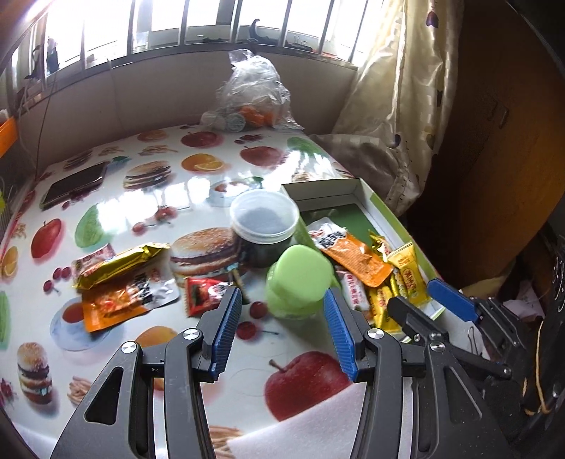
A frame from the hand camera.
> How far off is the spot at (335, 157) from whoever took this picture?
25.3 inches
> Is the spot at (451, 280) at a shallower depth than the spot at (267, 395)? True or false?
False
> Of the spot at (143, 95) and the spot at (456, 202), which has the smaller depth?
The spot at (143, 95)
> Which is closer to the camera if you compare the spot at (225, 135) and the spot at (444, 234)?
The spot at (225, 135)
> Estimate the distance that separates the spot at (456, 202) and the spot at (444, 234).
6.0 inches
